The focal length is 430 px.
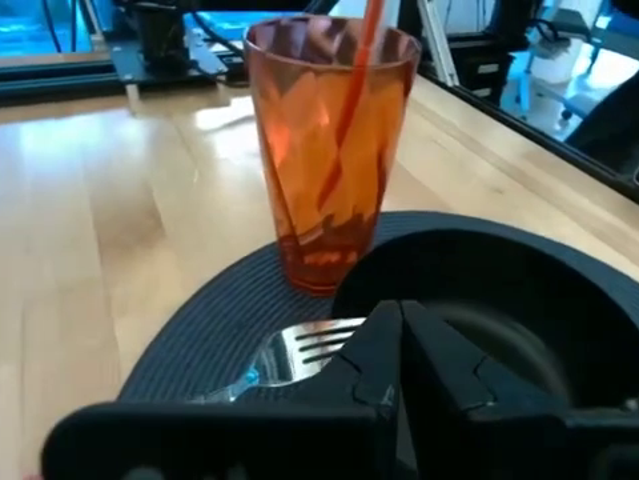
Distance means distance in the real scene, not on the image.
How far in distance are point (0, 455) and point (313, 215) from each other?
196mm

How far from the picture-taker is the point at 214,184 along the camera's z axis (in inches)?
16.29

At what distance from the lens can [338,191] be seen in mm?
239

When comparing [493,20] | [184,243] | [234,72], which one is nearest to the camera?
[184,243]

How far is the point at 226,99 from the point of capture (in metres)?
0.564

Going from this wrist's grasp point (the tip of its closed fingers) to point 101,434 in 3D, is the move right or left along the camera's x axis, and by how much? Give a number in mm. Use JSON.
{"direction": "left", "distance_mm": 37}

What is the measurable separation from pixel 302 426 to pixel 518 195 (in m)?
0.434

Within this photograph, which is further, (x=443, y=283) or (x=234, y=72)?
(x=234, y=72)

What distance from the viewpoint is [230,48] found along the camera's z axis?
0.621m

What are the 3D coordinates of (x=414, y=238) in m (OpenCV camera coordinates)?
(0.061, -0.001, 0.273)

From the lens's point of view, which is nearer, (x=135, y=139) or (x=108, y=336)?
(x=108, y=336)

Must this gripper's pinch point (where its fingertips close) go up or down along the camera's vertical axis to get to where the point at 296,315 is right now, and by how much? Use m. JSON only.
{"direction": "down", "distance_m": 0.030}

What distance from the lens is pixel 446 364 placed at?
0.224 ft

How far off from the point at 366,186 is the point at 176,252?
0.561 ft

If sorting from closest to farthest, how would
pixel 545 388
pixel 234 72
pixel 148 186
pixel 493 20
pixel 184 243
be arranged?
pixel 545 388
pixel 184 243
pixel 148 186
pixel 234 72
pixel 493 20

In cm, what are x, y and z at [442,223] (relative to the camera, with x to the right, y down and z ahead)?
(10.8, -1.4, 36.9)

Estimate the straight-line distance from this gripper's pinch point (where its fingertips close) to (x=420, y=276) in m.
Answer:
0.185

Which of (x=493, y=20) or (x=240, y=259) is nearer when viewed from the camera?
(x=240, y=259)

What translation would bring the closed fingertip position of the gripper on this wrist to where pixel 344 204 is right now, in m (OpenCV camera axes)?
(-0.005, -0.040, 0.138)

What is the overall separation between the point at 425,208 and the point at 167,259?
0.738 feet

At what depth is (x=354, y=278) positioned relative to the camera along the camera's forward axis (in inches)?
9.57

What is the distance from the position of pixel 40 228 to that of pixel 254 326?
203 millimetres

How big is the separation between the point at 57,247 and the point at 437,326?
0.338 meters

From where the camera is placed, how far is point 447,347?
7.4 cm

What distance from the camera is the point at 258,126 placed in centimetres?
24.1

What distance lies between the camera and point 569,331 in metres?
0.254

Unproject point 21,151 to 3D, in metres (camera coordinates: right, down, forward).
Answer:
(-0.289, -0.086, 0.445)
